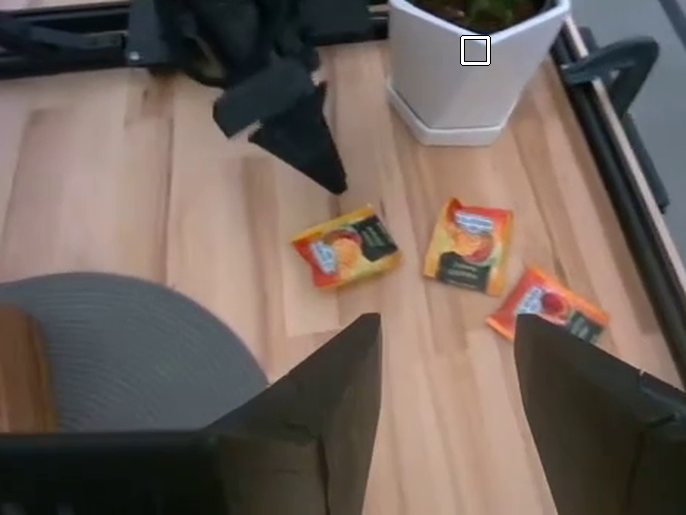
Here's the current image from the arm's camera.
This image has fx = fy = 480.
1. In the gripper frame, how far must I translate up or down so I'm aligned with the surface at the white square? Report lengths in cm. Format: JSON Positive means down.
{"down_cm": -7.0}
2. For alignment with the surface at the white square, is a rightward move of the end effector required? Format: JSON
{"value": true}
